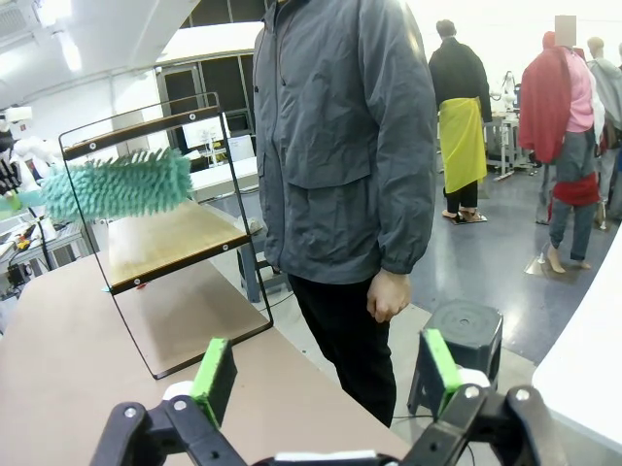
is the spot at pixel (151,372) nearer to camera compared to the grey jacket at (351,147)
Reply YES or NO. -> YES
is the spot at pixel (463,182) nearer to camera compared to the spot at pixel (586,230)
Reply YES or NO. -> NO
is the spot at pixel (512,384) nearer to camera compared to the spot at pixel (309,204)
Reply YES or NO. -> NO
is the spot at pixel (421,416) nearer to camera compared to the spot at pixel (493,214)
Reply YES or NO. -> YES
Let me check the distance from the grey jacket at (351,147) to the spot at pixel (512,384). Use meters. -> 1.27 metres
Can you estimate how far the spot at pixel (309,204) is from the spot at pixel (151,372)? Use meters. -> 0.42 metres
